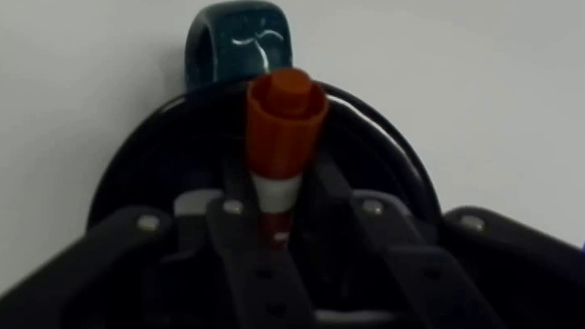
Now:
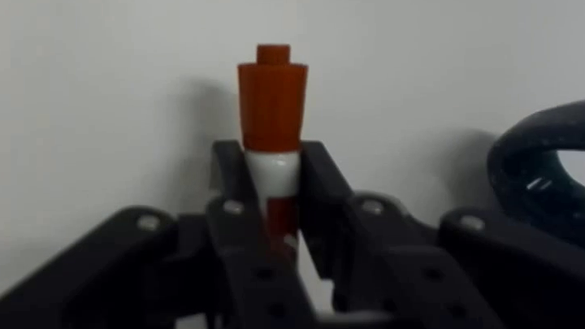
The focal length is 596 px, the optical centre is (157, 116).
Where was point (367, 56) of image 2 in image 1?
out of view
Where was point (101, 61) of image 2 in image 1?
out of view
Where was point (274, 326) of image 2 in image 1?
on the gripper
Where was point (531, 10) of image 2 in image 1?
out of view
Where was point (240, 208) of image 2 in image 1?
on the gripper
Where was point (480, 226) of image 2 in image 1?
on the gripper
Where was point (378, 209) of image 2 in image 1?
on the gripper
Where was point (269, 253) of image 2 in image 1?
on the gripper
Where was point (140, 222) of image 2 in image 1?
on the gripper
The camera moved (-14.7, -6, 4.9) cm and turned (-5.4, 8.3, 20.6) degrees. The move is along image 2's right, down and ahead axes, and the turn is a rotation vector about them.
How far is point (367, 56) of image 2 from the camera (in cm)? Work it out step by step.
Match in image 1: out of view, so can't triangulate
Depth by eye ≈ 20.2 cm
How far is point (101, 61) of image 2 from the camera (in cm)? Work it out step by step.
Match in image 1: out of view, so can't triangulate
Depth by eye ≈ 18.3 cm
